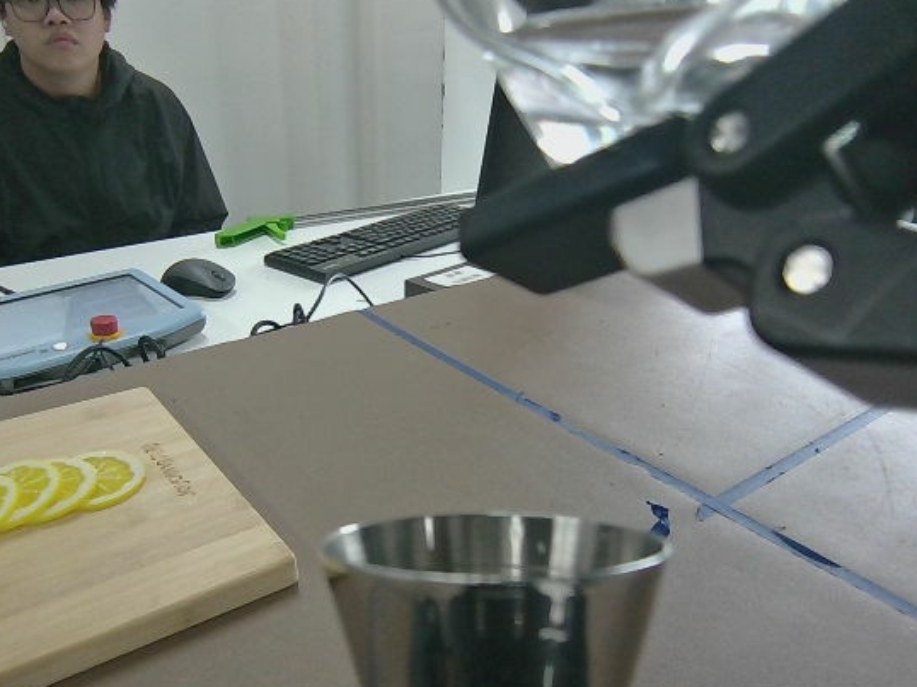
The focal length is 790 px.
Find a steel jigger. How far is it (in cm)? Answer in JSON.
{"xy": [496, 655], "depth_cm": 12.3}
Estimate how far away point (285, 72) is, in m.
2.672
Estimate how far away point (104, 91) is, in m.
1.457
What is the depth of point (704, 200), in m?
0.099
